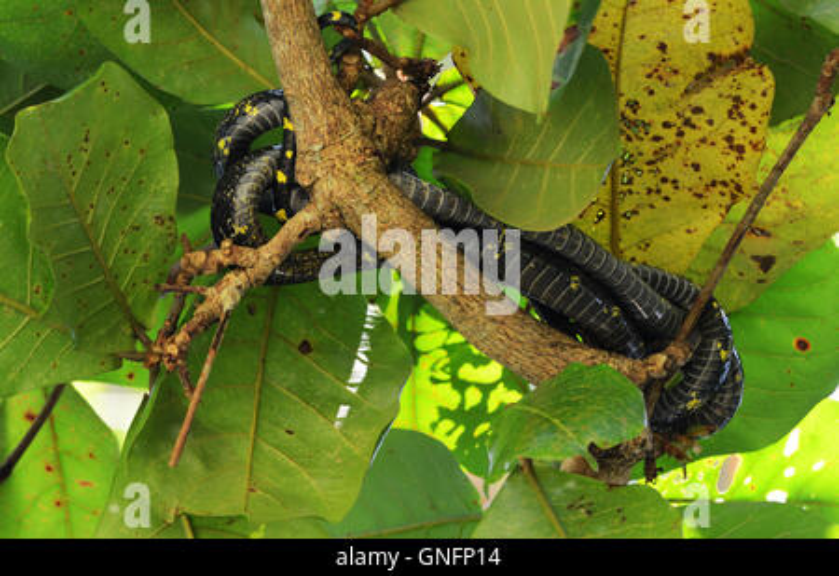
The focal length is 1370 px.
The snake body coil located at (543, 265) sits 102 cm from the camera.
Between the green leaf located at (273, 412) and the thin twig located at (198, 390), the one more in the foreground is the thin twig.
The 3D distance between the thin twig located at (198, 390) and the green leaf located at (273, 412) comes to 19 cm.
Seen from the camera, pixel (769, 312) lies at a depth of 121 cm.
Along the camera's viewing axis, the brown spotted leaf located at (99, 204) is 95 cm out.
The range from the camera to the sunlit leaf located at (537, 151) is 98 cm.
